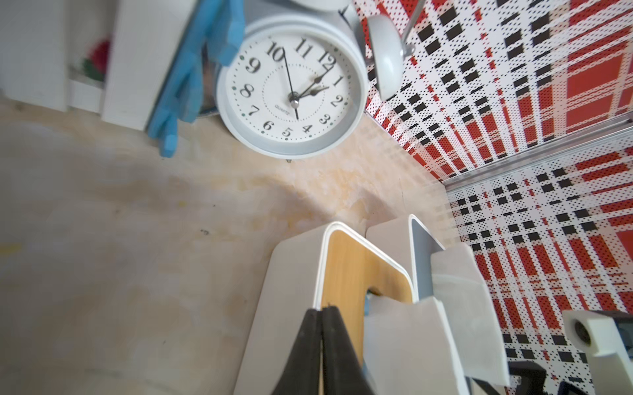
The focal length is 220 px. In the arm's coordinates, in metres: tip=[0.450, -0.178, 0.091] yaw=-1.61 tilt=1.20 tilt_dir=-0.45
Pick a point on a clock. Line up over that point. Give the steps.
Clock: pixel (291, 92)
Going straight down, the gripper lands at: (231, 328)
Gap right in the image ≈ -0.022 m (as if seen from straight overhead; perspective puts the point's pixel right of the landing spot)
Gap up in the image ≈ 0.132 m
Image right, in the arm's axes = (cos(yaw), sin(yaw)) = (cos(-1.61), sin(-1.61)) = (-0.039, -0.999)
Image up, in the arm's axes = (-sin(yaw), cos(yaw)) = (0.999, -0.039)
Move = gap right · image right + gap up · image up = -0.022 · (-0.039, -0.999) + 0.132 · (0.999, -0.039) = (0.133, 0.017) m
Goal = tip + move = (0.450, -0.178) + (0.133, 0.017) = (0.583, -0.161) m
Distance to move = √(0.133² + 0.017²) = 0.134 m
Lined up already (within 0.02 m)? 0.134 ≥ 0.02, so no
